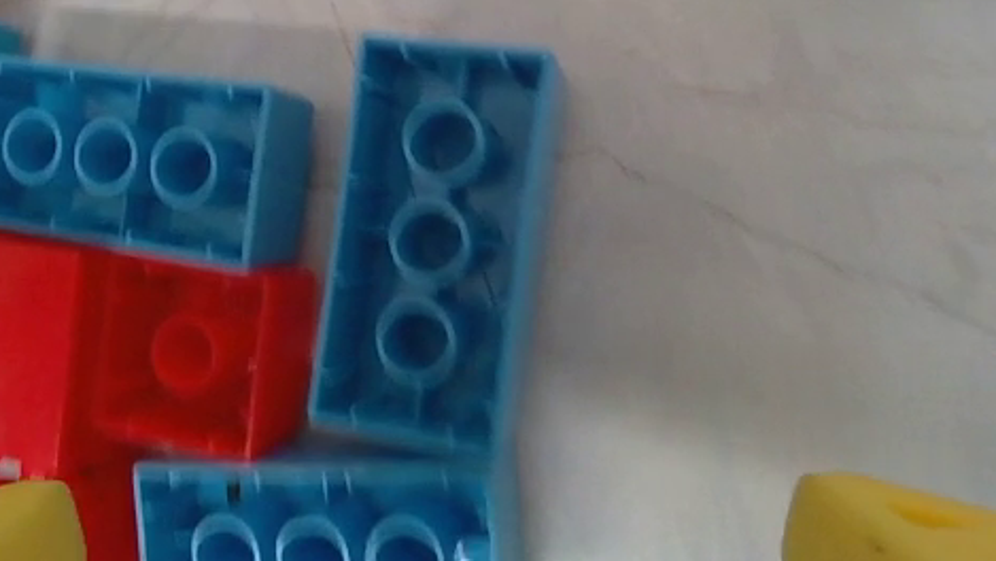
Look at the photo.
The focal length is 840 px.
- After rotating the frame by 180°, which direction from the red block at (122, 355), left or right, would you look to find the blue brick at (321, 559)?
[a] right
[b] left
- b
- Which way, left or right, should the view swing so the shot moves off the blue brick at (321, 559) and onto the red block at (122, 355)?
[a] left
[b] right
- a
